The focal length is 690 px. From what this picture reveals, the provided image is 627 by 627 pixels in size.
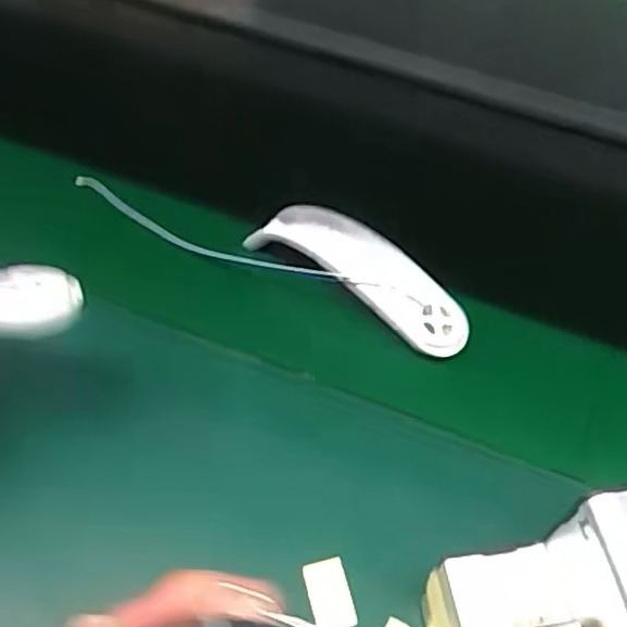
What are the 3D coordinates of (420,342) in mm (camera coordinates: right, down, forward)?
(82, 22, 526)

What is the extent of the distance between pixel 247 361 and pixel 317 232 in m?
0.133

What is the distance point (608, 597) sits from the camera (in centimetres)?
35.3

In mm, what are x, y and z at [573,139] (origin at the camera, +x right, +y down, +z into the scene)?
(297, -199, 779)

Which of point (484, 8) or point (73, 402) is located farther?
point (484, 8)

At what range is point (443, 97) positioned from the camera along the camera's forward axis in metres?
0.799

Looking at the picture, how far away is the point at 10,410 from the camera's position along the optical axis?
0.504m

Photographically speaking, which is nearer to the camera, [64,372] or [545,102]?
[64,372]

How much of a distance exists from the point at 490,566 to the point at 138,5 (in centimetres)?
80.6

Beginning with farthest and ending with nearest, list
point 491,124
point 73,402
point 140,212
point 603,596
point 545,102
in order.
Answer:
point 491,124, point 545,102, point 140,212, point 73,402, point 603,596

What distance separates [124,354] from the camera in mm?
524

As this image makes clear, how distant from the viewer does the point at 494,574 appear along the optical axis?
35.6cm

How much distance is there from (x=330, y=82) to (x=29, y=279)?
551 mm

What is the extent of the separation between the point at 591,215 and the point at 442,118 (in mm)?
464

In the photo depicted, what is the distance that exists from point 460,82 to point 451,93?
0.078 ft

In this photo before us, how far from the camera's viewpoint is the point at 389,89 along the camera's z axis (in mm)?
825

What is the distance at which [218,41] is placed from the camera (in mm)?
865

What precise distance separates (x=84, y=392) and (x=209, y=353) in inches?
3.79

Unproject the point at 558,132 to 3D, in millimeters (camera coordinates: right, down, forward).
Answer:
(275, -203, 767)

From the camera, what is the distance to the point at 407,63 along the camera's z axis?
2.571 ft

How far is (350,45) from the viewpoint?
2.655 ft

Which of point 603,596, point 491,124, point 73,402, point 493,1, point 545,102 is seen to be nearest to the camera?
point 603,596

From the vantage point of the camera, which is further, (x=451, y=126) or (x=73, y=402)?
(x=451, y=126)
